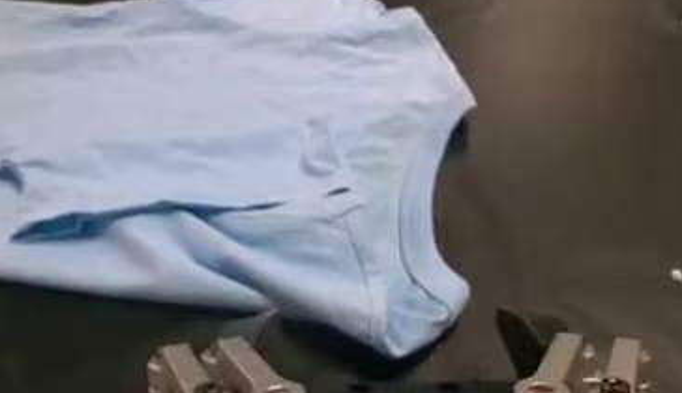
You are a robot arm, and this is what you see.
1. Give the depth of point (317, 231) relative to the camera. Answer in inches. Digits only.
10.7
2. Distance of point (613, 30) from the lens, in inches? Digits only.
18.0
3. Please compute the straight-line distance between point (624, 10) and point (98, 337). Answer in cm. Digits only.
44.8
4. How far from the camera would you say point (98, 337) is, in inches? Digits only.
10.5
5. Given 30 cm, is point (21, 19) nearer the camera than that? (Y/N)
N
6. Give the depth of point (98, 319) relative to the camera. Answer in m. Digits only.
0.273
